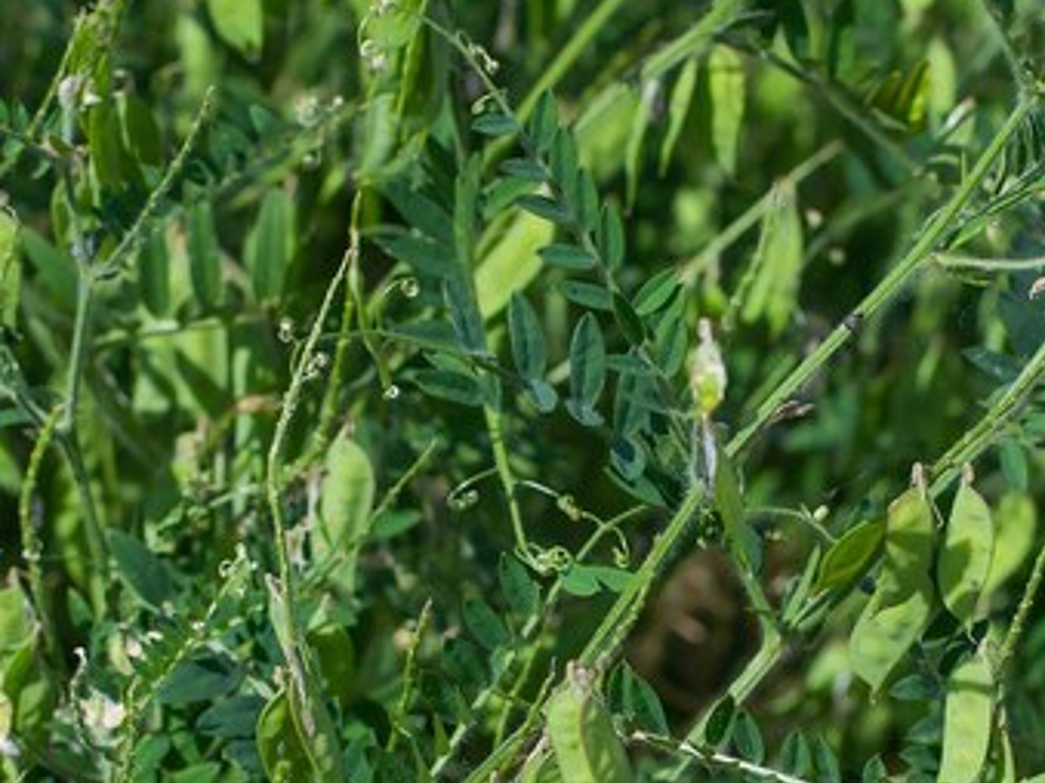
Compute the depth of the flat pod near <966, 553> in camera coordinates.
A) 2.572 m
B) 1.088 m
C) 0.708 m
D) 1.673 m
C
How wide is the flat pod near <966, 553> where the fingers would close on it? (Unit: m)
0.008 m
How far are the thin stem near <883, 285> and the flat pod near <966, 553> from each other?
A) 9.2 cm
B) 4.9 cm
B
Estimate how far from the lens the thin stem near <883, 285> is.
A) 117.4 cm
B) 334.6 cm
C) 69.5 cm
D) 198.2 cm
C
